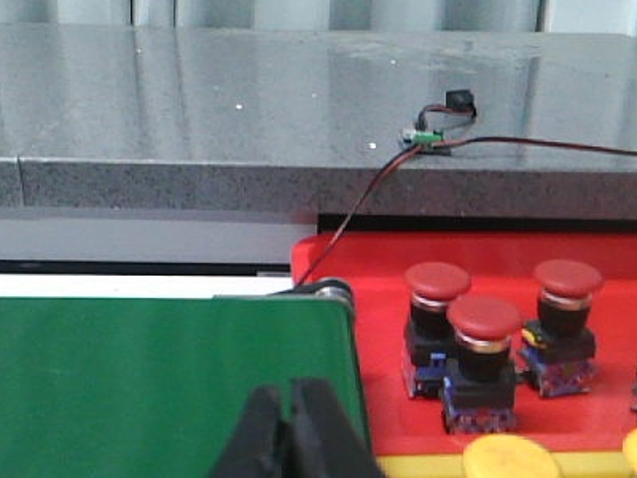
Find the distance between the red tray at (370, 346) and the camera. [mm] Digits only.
519
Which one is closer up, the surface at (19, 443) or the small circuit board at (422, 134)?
surface at (19, 443)
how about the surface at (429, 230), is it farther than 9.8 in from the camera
Yes.
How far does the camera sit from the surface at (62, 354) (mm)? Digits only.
376
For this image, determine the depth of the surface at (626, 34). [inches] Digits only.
45.9
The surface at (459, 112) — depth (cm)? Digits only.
66.8
